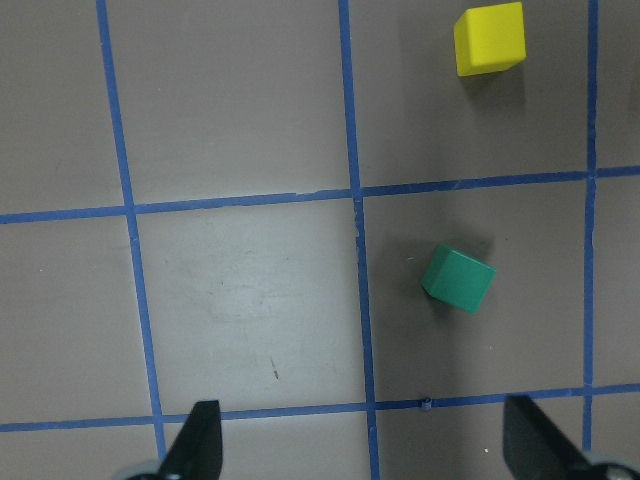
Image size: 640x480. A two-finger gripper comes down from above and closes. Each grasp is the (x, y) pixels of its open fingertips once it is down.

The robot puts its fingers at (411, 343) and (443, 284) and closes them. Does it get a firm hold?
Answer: No

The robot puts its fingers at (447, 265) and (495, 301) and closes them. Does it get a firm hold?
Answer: No

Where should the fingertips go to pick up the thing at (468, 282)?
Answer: [[436, 309], [472, 240]]

